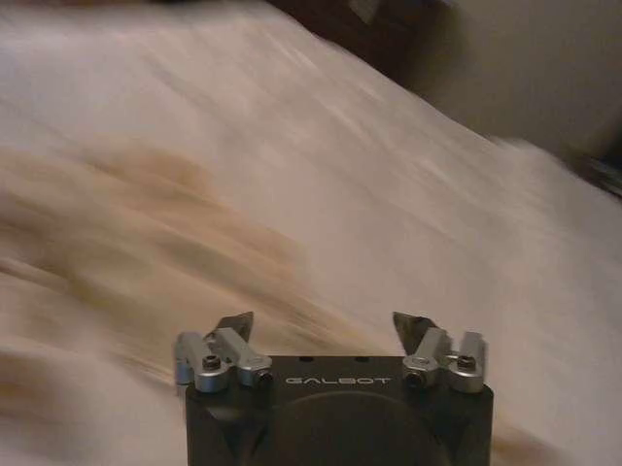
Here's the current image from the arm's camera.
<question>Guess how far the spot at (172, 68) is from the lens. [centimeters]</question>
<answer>69.9 cm</answer>
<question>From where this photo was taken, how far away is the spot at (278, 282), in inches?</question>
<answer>18.9 in</answer>
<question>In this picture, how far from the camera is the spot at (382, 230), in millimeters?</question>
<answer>594 mm</answer>
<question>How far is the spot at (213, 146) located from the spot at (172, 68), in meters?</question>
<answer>0.233 m</answer>
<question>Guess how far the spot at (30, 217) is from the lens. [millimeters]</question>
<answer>399 mm</answer>
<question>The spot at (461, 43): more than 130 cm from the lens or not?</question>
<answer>yes</answer>
